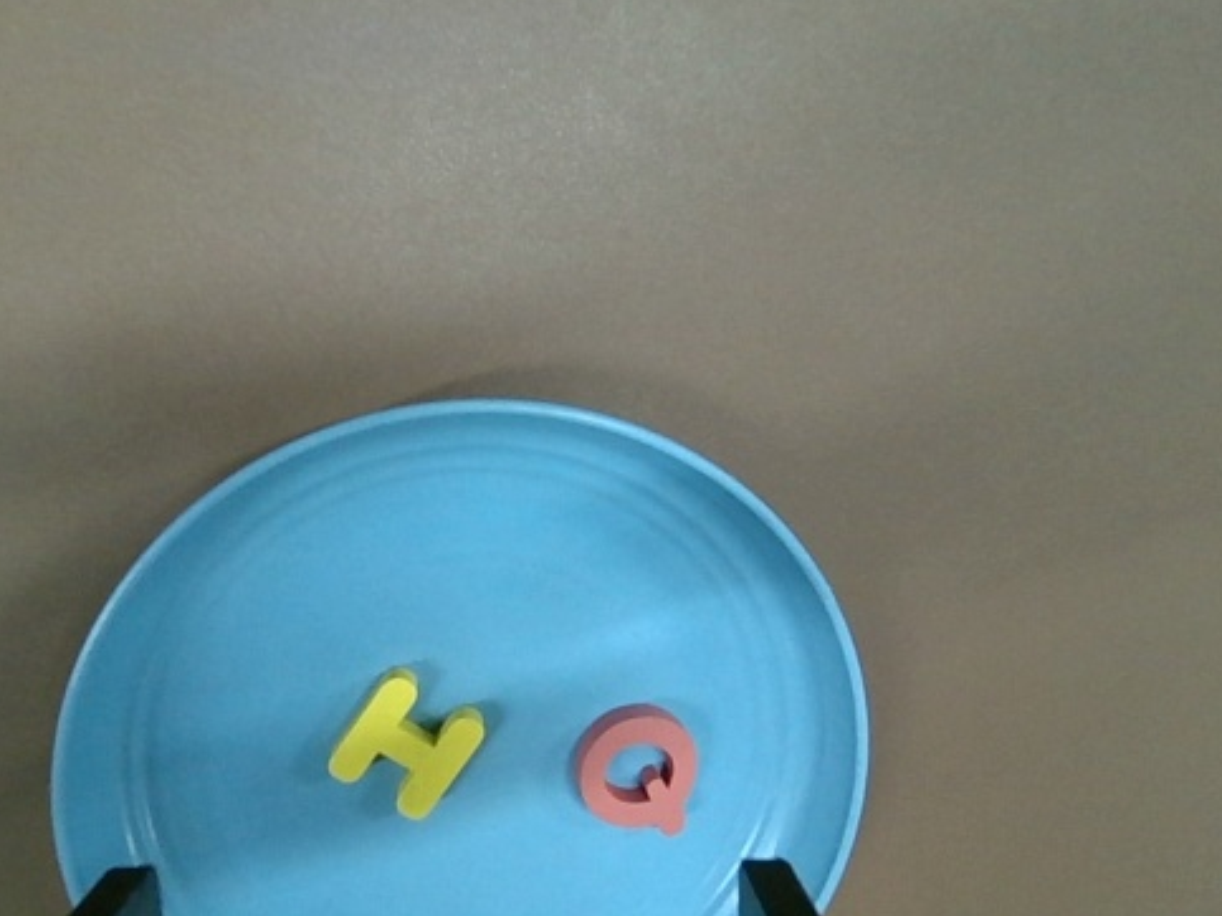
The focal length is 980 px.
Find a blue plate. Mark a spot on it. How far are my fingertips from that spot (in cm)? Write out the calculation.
Where the fingertips would meet: pixel (451, 874), depth ≈ 16.4 cm
Blue plate: pixel (461, 542), depth ≈ 24.0 cm
Forward = object depth - fingertip depth = 24.0 - 16.4 = 7.6 cm
Right of the fingertips ≈ -0.2 cm
Down from the fingertips ≈ -5.4 cm
Distance = √(forward² + right² + down²) = √(7.6² + (-0.2)² + (-5.4)²) = 9.3 cm
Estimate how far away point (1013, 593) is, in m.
0.269
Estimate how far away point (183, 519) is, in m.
0.208
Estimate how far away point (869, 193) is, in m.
0.235
